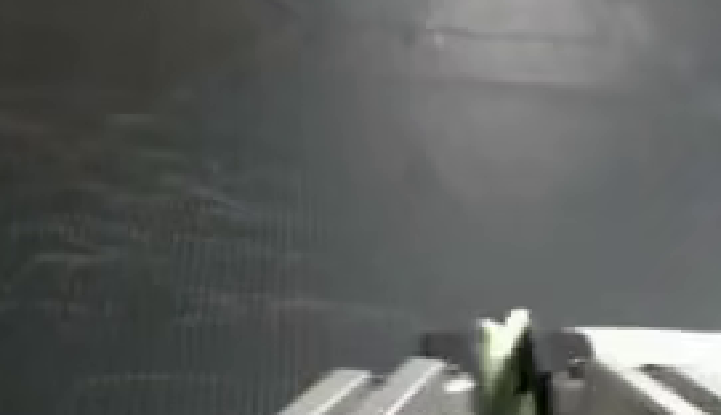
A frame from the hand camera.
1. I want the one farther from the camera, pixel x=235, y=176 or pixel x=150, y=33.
Pixel x=150, y=33.
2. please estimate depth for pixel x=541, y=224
10.4 inches.
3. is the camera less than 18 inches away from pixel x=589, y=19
Yes.
